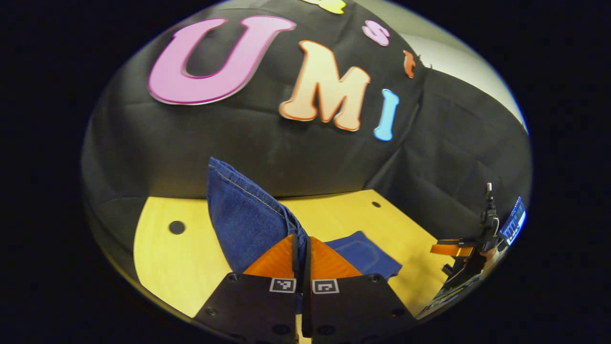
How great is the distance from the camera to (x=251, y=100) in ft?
0.98

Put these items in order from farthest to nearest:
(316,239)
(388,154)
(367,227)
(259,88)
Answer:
(388,154) → (367,227) → (259,88) → (316,239)

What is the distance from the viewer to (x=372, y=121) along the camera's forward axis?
1.776 feet

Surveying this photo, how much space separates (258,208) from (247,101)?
0.944 feet

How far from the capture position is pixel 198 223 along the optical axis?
0.34 metres

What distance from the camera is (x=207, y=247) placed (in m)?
0.28

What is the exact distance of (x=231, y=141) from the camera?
34.2 centimetres

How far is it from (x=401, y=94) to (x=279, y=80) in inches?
25.80

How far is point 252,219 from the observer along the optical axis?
153 millimetres

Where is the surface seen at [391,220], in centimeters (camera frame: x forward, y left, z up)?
(60.6, -40.2, -23.8)

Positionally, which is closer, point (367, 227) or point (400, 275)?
point (400, 275)

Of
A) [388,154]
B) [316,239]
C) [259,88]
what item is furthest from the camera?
[388,154]

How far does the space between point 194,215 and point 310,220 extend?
0.38 meters

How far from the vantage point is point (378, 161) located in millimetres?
730

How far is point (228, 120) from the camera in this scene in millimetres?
305

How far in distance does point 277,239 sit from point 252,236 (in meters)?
0.03

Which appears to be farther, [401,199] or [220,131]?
[401,199]

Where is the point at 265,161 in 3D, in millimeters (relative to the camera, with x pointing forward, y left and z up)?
(424, 114, 48)

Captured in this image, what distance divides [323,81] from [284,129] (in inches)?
7.65

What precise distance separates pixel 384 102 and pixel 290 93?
437mm

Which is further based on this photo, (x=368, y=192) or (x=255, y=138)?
(x=368, y=192)

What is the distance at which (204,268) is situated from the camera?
0.736ft

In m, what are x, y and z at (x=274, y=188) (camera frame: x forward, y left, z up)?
(0.503, 0.106, -0.049)
